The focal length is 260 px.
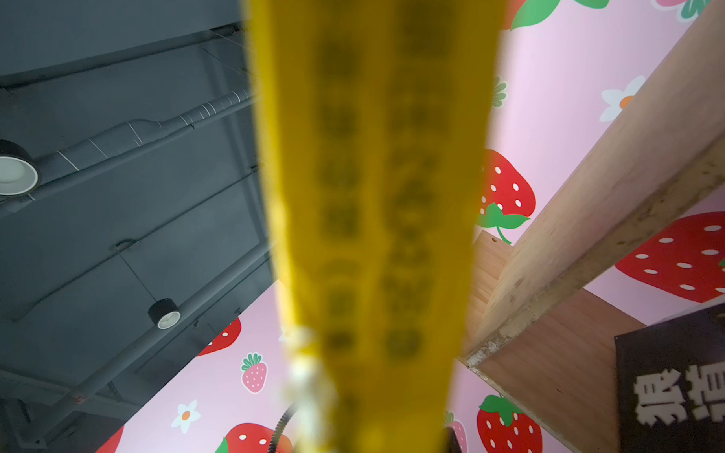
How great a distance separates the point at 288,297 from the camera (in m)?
0.077

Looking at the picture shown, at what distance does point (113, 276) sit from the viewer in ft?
7.474

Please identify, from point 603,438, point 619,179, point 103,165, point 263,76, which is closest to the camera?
point 263,76

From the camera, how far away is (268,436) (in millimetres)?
651

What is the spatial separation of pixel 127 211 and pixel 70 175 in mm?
1136

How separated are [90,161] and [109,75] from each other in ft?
3.100

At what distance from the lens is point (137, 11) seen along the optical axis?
4.997 ft

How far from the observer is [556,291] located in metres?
0.187

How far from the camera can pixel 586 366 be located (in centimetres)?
31.8

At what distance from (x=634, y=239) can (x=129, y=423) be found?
0.976 m

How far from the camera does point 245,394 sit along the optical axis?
699 mm

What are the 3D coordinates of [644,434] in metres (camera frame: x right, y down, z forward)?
(0.266, 0.184, 0.254)

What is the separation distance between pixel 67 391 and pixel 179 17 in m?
2.662

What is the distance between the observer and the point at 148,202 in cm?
233.6

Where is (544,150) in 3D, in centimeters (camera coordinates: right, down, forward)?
(32.8, -12.9, 47.4)

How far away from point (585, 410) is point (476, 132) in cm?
36.9

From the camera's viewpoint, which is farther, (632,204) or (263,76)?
(632,204)

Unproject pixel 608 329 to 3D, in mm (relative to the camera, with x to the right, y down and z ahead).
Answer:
(321, 126, 349)

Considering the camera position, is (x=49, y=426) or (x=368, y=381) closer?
(x=368, y=381)

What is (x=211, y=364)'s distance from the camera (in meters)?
0.735

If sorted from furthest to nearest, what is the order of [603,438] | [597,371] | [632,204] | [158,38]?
[158,38], [597,371], [603,438], [632,204]

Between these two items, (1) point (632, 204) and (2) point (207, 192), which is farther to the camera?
(2) point (207, 192)

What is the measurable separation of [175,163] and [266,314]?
7.409ft
